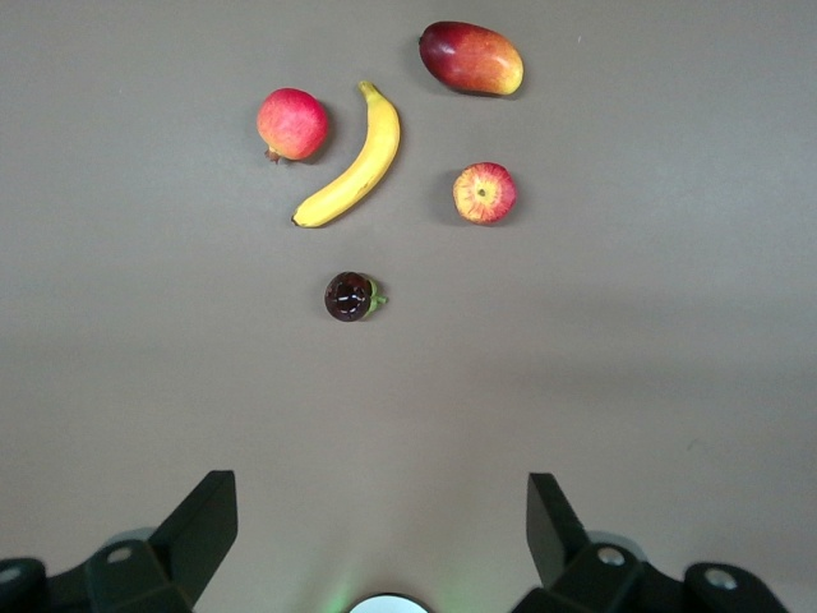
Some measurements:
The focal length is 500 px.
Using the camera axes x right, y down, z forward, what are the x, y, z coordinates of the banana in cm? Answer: -8.0, -14.3, 59.0
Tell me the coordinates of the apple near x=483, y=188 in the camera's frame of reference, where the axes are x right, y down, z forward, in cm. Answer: 7.9, -13.8, 55.1
